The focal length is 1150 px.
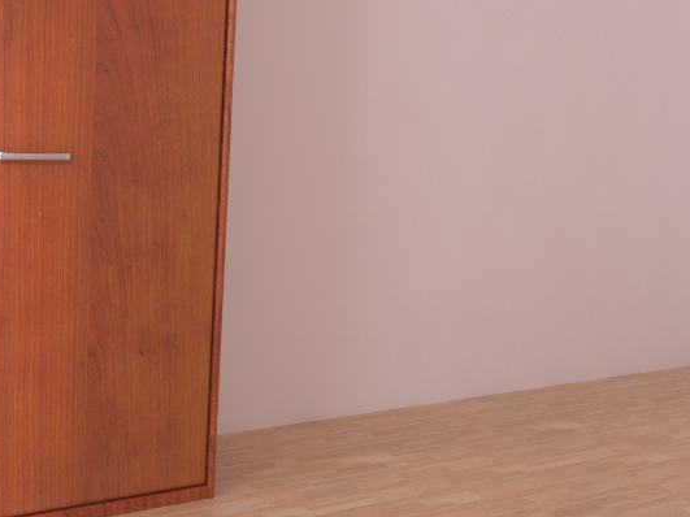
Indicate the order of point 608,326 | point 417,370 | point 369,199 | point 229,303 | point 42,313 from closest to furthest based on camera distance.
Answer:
point 42,313
point 229,303
point 369,199
point 417,370
point 608,326

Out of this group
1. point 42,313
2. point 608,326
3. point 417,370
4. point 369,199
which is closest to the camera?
point 42,313

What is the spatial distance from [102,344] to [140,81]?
2.10 feet

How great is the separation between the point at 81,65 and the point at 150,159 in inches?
11.1

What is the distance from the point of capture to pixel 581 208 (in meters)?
4.42

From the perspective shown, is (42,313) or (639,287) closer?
(42,313)

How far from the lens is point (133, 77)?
270 centimetres

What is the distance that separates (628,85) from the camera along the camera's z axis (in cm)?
447

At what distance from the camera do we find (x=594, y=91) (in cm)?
436

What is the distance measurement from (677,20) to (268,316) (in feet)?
6.90

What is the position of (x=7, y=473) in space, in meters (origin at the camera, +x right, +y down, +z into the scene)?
(-0.80, 0.51, 2.66)

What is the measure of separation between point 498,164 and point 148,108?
1.71m

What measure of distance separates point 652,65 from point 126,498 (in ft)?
9.00

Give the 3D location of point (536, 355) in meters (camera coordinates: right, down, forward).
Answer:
(0.72, 0.37, 4.40)

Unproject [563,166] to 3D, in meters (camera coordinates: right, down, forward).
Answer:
(0.80, -0.34, 4.32)

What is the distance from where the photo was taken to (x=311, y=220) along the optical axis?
3.66 metres

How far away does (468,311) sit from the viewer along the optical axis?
4.15 m

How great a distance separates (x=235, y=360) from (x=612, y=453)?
1.22 metres

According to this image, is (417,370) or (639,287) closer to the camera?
(417,370)

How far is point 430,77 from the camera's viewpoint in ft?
12.7

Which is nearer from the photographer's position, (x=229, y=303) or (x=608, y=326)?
(x=229, y=303)

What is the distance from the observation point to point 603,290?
4578mm

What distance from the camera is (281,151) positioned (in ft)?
11.6
